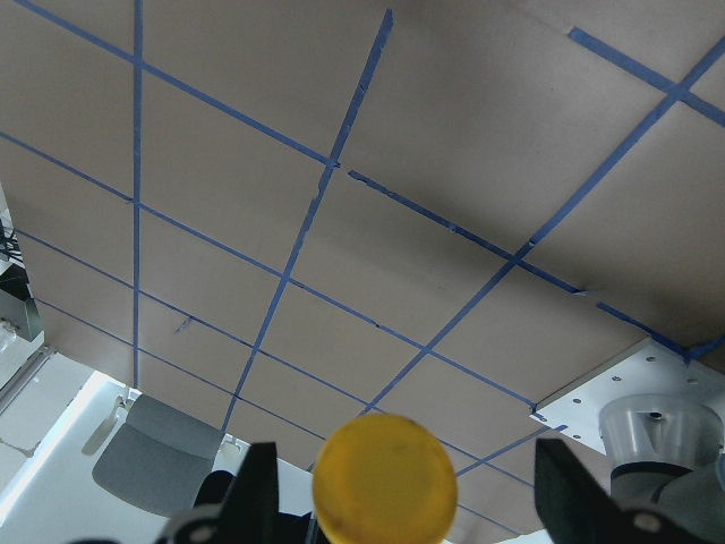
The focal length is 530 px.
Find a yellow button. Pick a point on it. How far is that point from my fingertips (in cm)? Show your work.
Where the fingertips would meet: pixel (403, 461), depth ≈ 16.0 cm
Yellow button: pixel (383, 478), depth ≈ 13.7 cm
Ahead = object depth - fingertip depth = 13.7 - 16.0 = -2.3 cm
Right of the fingertips ≈ -0.7 cm
Down from the fingertips ≈ -0.4 cm
Straight-line distance = √(ahead² + right² + down²) = √((-2.3)² + (-0.7)² + (-0.4)²) = 2.4 cm
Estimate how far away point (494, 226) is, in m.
0.587
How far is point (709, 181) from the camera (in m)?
0.473
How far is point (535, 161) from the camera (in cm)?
51.4
